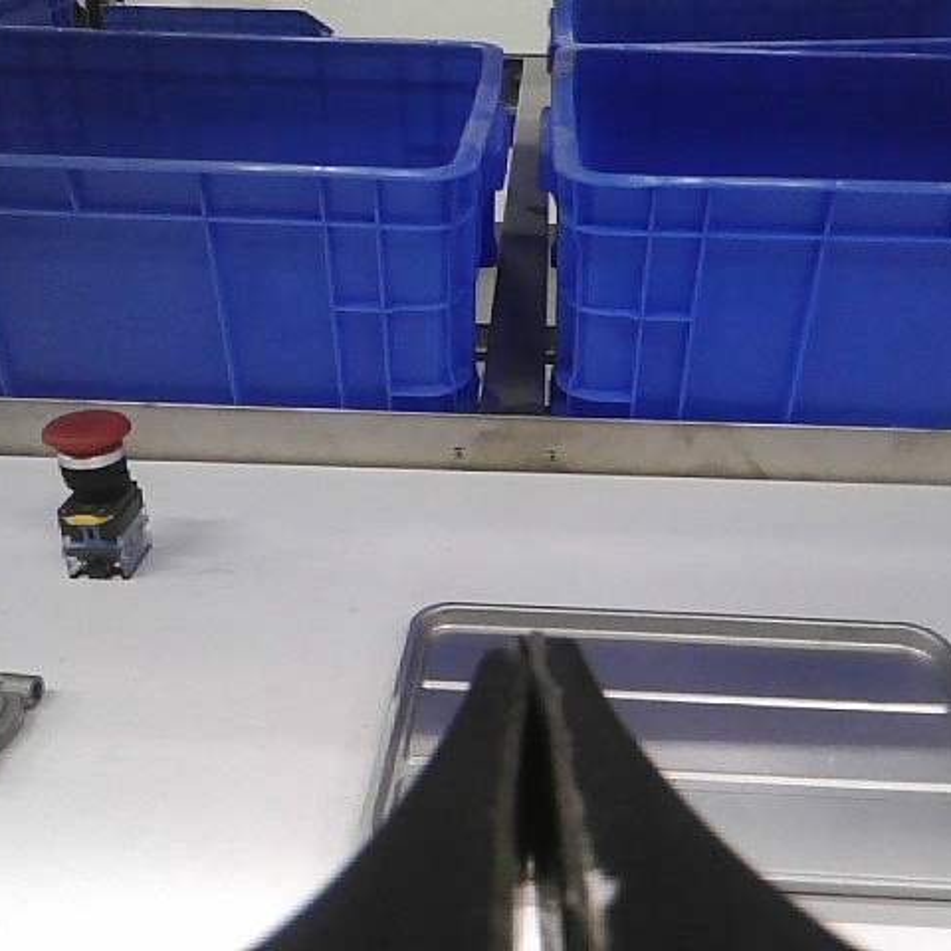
Operator: quick one: x, y, z of the red-capped push button from the camera in cm? axes x right, y down, z forward.
Robot: (-19.8, 2.0, 46.6)
